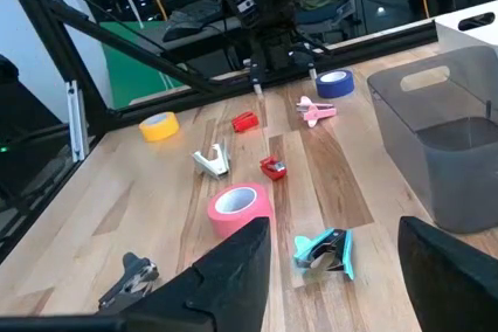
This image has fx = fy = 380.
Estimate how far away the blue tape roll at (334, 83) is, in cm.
59.6
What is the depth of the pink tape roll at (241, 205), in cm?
36.2
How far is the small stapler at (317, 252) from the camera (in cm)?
29.6
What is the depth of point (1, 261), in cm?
42.8
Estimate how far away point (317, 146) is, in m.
0.480
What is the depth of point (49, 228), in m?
0.465
